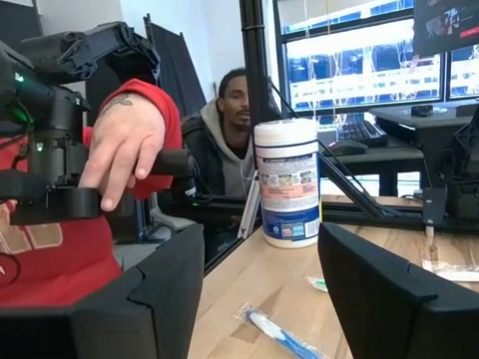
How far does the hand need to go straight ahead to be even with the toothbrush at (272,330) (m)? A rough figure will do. Something like 0.18 m.
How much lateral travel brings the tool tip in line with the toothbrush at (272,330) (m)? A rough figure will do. About 0.03 m to the right, I think.
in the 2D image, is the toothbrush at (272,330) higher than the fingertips No.
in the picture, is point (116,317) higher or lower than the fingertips In the picture, point (116,317) appears lower than the fingertips.
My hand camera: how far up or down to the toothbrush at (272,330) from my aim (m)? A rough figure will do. Approximately 0.23 m down.
